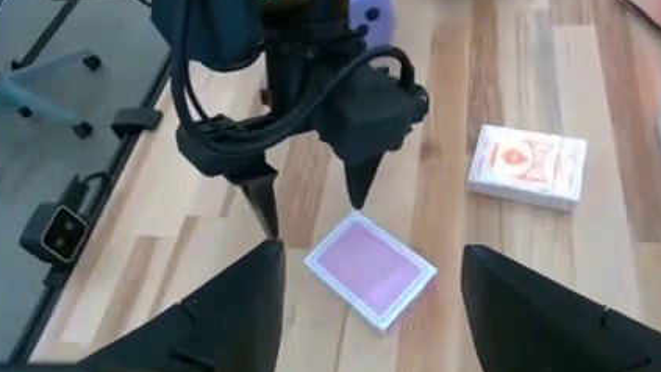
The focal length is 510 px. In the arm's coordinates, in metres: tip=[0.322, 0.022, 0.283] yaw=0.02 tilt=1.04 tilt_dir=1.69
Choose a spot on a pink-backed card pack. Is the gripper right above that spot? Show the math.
Pink-backed card pack: at (363, 261)
Where the gripper would land: below the picture
Offset right in the picture ≈ -0.028 m
Offset up in the picture ≈ 0.154 m
Picture right, in the arm's axes = (cos(yaw), sin(yaw)) = (cos(0.02), sin(0.02)) = (1.000, 0.020)
Picture up, in the arm's axes = (-sin(yaw), cos(yaw)) = (-0.020, 1.000)
Move = offset right × picture right + offset up × picture up = -0.028 × (1.000, 0.020) + 0.154 × (-0.020, 1.000) = (-0.031, 0.153) m
Target = tip + move = (0.322, 0.022) + (-0.031, 0.153) = (0.291, 0.175) m
Length of the move = √((-0.031)² + 0.153²) = 0.156 m
Lined up (within 0.02 m)? 0.156 ≥ 0.02, so no
